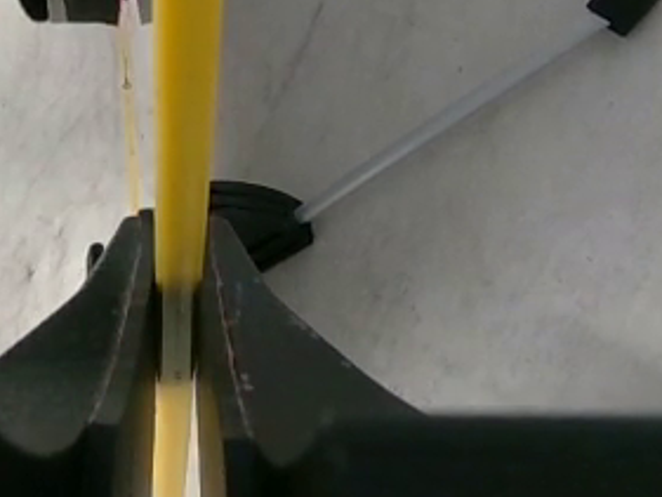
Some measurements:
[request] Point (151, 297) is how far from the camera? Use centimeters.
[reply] 10.9 cm
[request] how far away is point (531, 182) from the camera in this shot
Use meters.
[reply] 0.214 m
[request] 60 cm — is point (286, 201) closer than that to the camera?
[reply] yes
